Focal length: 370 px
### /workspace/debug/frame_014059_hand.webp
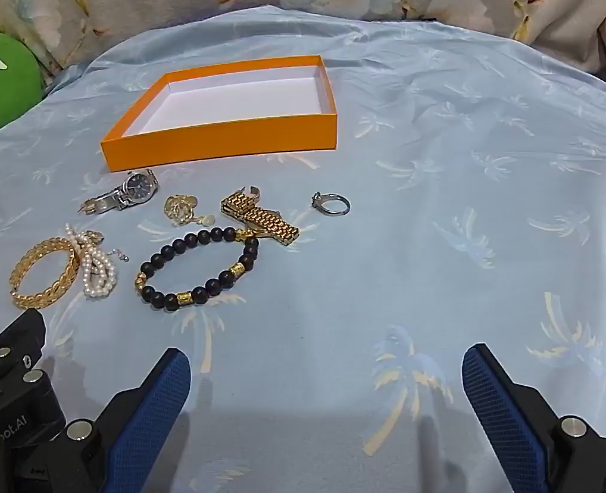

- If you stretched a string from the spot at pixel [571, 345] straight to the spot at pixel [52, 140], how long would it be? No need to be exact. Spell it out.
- five hundred sixty millimetres
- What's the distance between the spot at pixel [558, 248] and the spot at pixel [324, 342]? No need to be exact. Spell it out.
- one hundred sixty-one millimetres
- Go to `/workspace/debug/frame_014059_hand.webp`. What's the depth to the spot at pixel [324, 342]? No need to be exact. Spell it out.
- one hundred sixty-one millimetres
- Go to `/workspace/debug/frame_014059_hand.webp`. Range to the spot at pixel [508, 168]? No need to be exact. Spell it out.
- two hundred seventy millimetres
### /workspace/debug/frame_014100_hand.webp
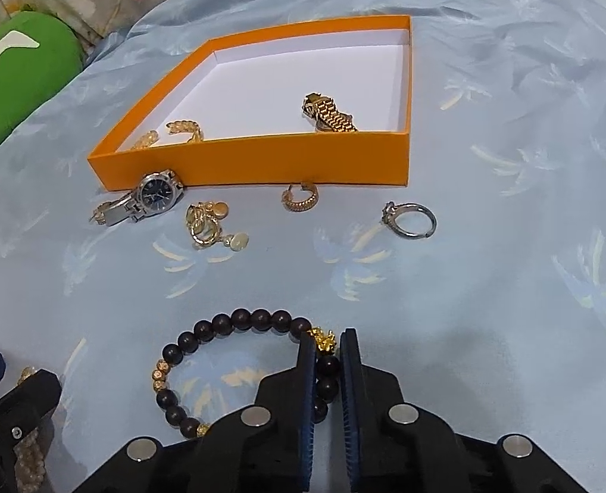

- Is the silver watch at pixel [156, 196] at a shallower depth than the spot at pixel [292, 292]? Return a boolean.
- false
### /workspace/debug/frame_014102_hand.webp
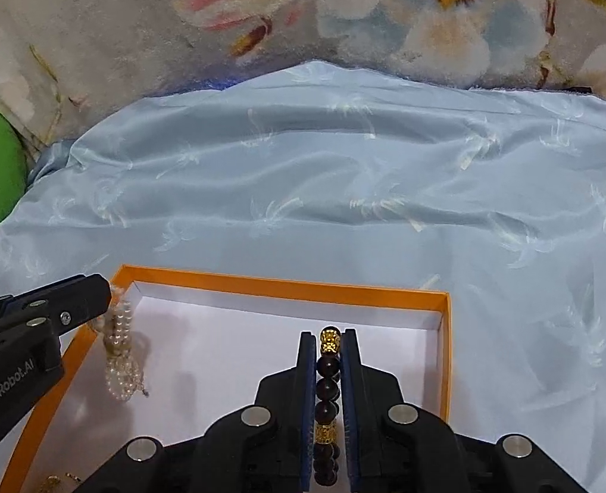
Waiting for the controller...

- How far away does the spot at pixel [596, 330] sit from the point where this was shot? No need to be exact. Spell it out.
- one hundred fifty-three millimetres
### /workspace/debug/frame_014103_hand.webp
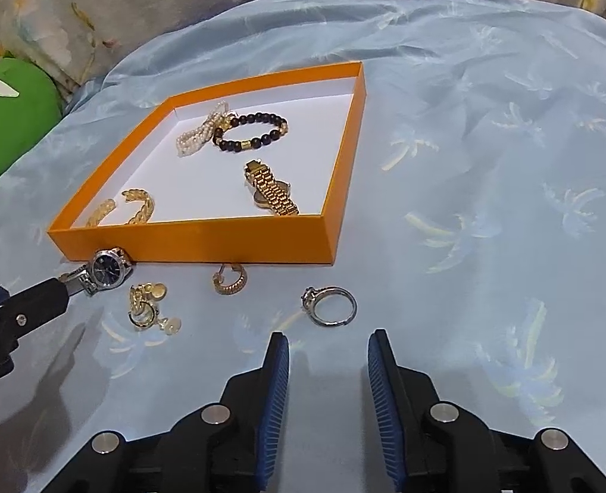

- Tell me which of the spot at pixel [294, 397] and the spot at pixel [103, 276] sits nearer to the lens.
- the spot at pixel [294, 397]
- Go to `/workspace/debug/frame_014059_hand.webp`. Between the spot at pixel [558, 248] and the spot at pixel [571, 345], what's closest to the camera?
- the spot at pixel [571, 345]
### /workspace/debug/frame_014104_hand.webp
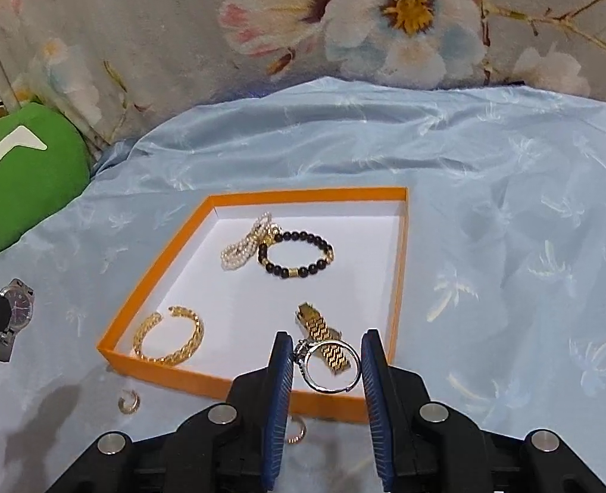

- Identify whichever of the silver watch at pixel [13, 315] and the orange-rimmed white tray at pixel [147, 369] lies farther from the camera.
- the orange-rimmed white tray
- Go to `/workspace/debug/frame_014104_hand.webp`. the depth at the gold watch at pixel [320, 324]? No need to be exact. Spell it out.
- two hundred forty-two millimetres
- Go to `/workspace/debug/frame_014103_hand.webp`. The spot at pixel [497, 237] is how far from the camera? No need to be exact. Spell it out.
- one hundred sixty-four millimetres
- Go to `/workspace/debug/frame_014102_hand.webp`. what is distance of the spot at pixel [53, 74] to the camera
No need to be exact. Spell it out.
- three hundred sixty-five millimetres
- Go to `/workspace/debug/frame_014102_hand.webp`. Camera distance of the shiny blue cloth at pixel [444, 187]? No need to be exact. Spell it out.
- two hundred forty-two millimetres
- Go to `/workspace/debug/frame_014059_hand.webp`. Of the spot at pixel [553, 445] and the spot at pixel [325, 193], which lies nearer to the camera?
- the spot at pixel [553, 445]
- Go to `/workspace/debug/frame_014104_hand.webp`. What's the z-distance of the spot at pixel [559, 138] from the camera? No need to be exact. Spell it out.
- three hundred thirty-six millimetres
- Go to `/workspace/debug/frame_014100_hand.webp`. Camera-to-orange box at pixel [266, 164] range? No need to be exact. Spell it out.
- one hundred eighty-nine millimetres
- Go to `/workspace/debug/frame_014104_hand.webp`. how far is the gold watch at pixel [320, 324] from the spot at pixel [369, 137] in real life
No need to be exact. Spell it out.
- two hundred sixty millimetres
